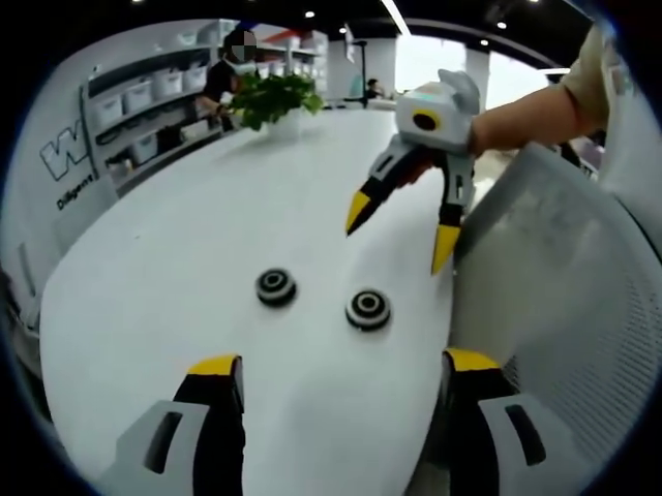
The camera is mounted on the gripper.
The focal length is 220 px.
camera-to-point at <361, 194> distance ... 229 mm.
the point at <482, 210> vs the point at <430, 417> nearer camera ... The point at <430, 417>.
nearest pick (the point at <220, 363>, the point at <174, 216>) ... The point at <220, 363>.
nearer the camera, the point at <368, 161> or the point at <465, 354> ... The point at <465, 354>.
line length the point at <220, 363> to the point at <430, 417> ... 162 mm.
